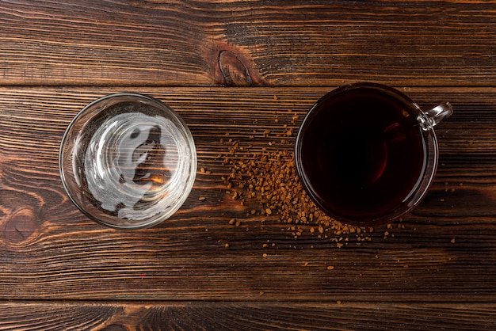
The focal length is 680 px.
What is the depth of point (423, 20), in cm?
46.3
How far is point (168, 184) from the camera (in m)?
0.451
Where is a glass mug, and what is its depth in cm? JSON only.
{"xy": [368, 153], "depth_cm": 42.9}
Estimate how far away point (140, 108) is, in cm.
45.1
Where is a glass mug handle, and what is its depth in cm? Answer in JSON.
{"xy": [436, 115], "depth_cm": 40.5}
